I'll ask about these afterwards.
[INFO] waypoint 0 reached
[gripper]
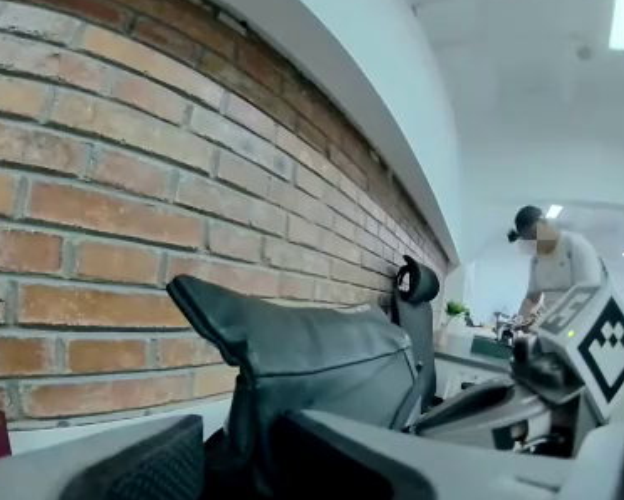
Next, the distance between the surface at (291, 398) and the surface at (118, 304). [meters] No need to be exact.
0.27 m.

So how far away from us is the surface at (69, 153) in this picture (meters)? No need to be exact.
0.20 m.

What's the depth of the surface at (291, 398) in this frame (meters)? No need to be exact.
0.10 m.

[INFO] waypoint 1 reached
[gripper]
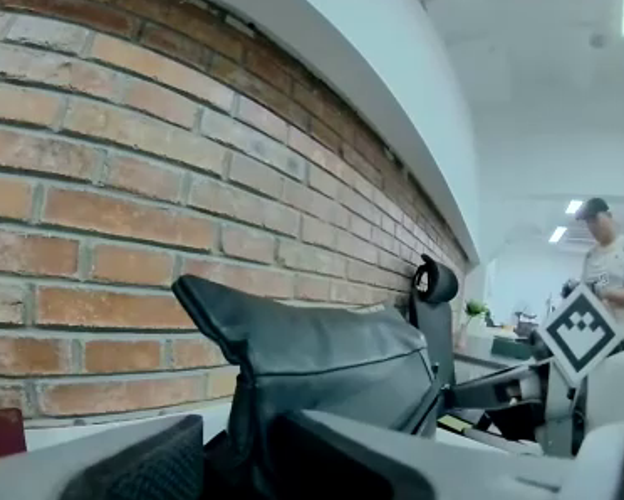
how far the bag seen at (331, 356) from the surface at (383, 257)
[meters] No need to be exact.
0.72 m.

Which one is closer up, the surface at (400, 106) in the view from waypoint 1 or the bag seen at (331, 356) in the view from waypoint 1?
The bag seen at (331, 356) in the view from waypoint 1.

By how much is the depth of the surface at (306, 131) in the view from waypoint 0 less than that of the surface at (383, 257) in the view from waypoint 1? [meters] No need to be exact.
0.25 m.

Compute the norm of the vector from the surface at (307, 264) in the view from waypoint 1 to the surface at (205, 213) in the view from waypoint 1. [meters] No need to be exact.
0.25 m.

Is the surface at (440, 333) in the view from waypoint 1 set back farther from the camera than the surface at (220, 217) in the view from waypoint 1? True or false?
True.

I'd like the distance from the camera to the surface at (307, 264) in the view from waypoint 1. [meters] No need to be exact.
0.53 m.

